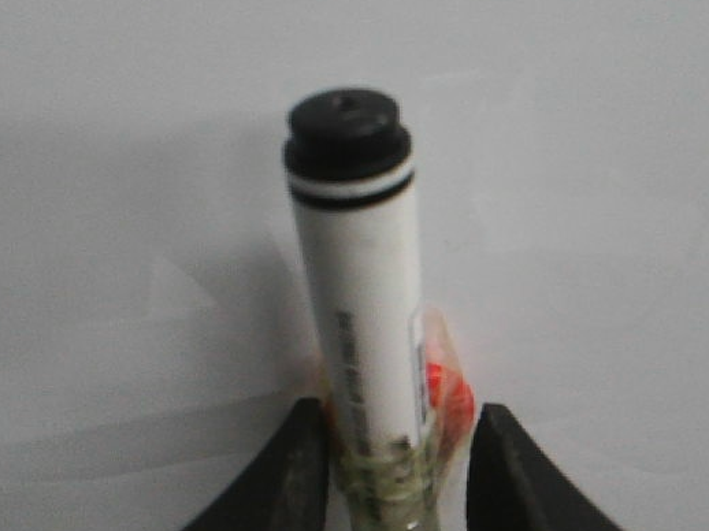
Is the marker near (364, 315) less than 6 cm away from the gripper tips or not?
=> yes
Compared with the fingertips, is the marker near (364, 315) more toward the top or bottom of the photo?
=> top
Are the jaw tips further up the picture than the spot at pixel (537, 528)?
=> yes
